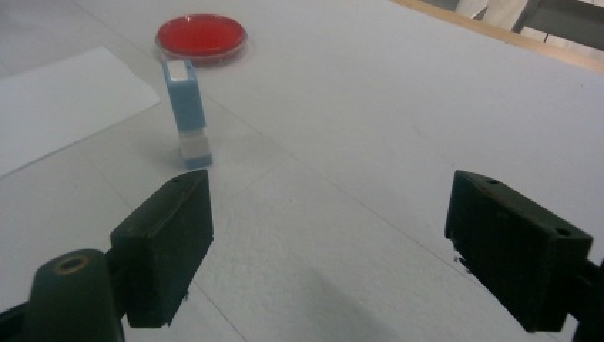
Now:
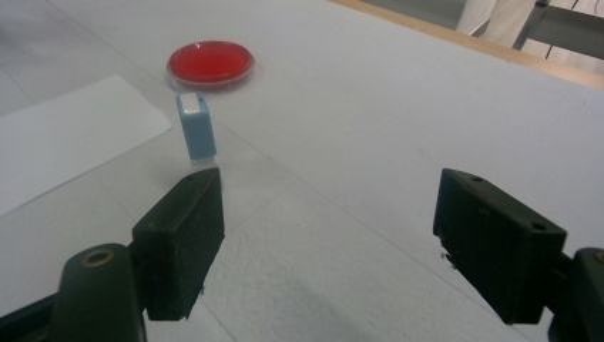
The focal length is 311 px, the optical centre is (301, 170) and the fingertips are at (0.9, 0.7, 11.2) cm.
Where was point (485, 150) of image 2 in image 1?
[483, 131]
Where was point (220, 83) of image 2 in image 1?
[210, 57]
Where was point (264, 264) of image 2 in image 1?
[254, 239]
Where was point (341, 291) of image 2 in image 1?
[333, 267]
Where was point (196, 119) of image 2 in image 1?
[184, 88]
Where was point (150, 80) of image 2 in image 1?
[137, 53]
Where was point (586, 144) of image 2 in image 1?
[583, 126]
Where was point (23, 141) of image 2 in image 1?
[2, 113]
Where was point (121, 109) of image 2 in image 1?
[107, 81]
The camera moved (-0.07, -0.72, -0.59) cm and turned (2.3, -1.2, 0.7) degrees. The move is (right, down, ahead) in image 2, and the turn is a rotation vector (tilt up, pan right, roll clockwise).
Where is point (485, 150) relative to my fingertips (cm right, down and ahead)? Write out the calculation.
Same point in image 1: (483, 131)
Lens distortion: small
With the camera's turn undone = (483, 131) rotated by (-2.3, 1.2, -0.7) degrees = (491, 141)
Shift in y = 141 - 150 = -9 px, too small to triangulate
Depth by eye ≈ 23.7 cm
Right of the camera = (x - centre x) · depth / focal length = (485 - 301) · 23.7 / 311 = 14.0 cm
Down from the camera = (y - centre y) · depth / focal length = (150 - 170) · 23.7 / 311 = -1.5 cm
From the fingertips = (right, down, depth) - fingertips = (14.0, -1.5, 23.7) - (0.9, 0.7, 11.2) = (13.1, -2.2, 12.5) cm
If I closed now, would that point be between the fingertips? no
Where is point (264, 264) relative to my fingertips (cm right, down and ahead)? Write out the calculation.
Same point in image 1: (254, 239)
Lens distortion: small
With the camera's turn undone = (254, 239) rotated by (-2.3, 1.2, -0.7) degrees = (261, 253)
Shift in y = 253 - 264 = -11 px
Pixels from centre = 253 - 170 = 83 px
Depth = (focal length · move down - pixels from centre · move ahead) / shift = (311 · (-0.72) - 83 · (-0.59)) / (-11) = (-223.92 - (-48.97)) / (-11) = -174.95 / (-11) = 15.9 cm
Right of the camera = (x - centre x) · depth / focal length = (264 - 301) · 15.9 / 311 = -1.9 cm
Down from the camera = (y - centre y) · depth / focal length = (264 - 170) · 15.9 / 311 = 4.8 cm
From the fingertips = (right, down, depth) - fingertips = (-1.9, 4.8, 15.9) - (0.9, 0.7, 11.2) = (-2.8, 4.1, 4.7) cm
If I closed now, would that point be between the fingertips? no
